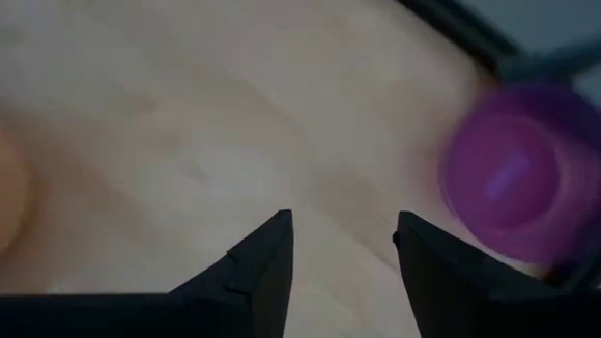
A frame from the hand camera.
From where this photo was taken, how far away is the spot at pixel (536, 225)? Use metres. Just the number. 0.254
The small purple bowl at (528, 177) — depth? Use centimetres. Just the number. 25.5
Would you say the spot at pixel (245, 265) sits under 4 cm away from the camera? no
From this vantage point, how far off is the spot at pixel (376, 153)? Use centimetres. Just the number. 26.7
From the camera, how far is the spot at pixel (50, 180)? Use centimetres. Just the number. 28.1
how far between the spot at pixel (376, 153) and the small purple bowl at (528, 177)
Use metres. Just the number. 0.119
